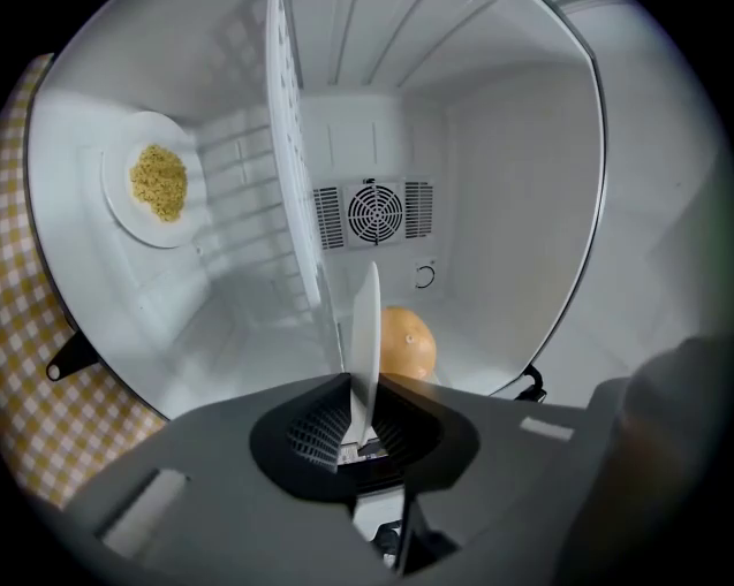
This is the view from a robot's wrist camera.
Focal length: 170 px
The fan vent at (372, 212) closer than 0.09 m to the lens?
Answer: no
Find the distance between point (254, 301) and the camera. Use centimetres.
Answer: 25.7 cm
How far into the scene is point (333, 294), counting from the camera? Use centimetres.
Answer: 28.3 cm
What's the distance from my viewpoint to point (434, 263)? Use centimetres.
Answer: 30.1 cm
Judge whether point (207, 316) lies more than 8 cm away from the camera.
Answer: yes
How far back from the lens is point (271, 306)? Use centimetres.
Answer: 26.9 cm
